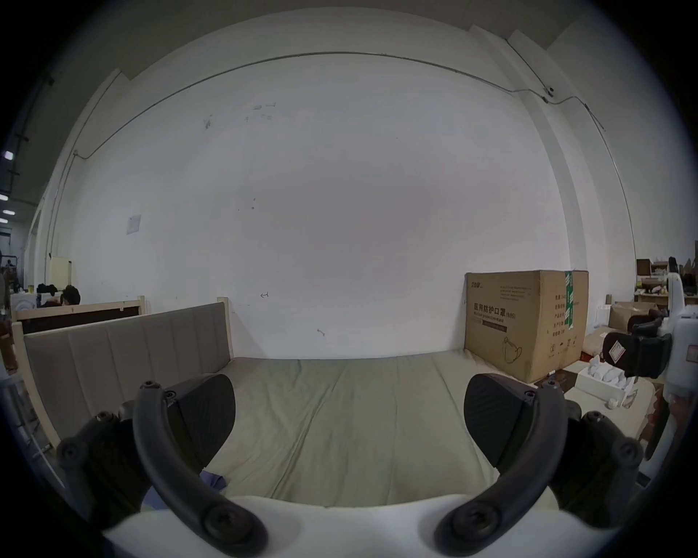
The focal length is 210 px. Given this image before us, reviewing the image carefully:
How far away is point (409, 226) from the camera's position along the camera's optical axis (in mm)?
1199

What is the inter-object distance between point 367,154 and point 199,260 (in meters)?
1.310

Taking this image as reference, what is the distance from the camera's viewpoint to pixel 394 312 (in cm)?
119.3

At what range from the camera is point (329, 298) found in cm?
117.9

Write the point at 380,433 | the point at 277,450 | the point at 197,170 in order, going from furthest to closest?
the point at 197,170 → the point at 380,433 → the point at 277,450

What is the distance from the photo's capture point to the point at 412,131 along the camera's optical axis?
1.199m

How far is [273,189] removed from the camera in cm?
116.6

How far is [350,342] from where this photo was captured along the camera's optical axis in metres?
1.180

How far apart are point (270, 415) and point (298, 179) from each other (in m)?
1.246

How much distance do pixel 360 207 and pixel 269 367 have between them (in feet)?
3.469

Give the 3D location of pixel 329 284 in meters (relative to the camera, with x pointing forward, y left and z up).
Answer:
(1.179, 0.111, -0.028)

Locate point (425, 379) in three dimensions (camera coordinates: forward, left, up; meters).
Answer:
(0.836, -0.347, -0.455)

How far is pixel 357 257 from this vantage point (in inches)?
46.72

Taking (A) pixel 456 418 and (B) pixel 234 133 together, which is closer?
(A) pixel 456 418

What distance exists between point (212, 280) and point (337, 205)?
929mm

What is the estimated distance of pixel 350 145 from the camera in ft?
3.890

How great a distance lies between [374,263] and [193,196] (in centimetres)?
137.5

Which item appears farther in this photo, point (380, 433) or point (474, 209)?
point (474, 209)

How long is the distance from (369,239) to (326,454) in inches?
41.63

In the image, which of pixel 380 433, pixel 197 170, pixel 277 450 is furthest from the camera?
pixel 197 170

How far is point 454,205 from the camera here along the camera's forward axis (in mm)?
1209

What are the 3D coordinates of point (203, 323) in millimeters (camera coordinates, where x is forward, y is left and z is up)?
(852, 730, -217)

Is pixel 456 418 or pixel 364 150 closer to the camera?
pixel 456 418
